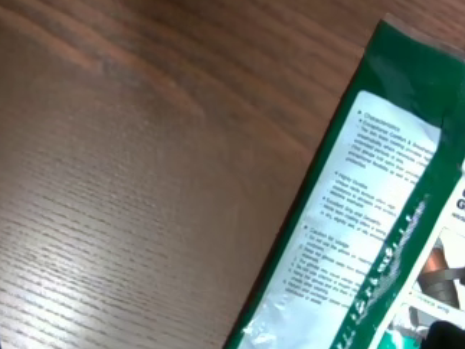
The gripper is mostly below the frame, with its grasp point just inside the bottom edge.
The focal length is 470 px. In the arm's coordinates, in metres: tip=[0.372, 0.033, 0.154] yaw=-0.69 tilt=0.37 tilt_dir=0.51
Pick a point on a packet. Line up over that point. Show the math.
Packet: pixel (441, 160)
Spot straight below the gripper: (163, 210)
Gap right in the picture ≈ 0.150 m
Gap up in the picture ≈ 0.028 m
Picture right, in the arm's axes = (cos(yaw), sin(yaw)) = (cos(-0.69), sin(-0.69)) = (0.771, -0.637)
Picture up, in the arm's axes = (-sin(yaw), cos(yaw)) = (0.637, 0.771)
Move = gap right · picture right + gap up · picture up = 0.150 · (0.771, -0.637) + 0.028 · (0.637, 0.771) = (0.133, -0.074) m
Target = tip + move = (0.372, 0.033) + (0.133, -0.074) = (0.505, -0.041) m
Length of the move = √(0.133² + (-0.074)²) = 0.152 m
Lined up before moving (within 0.02 m)? 0.152 ≥ 0.02, so no
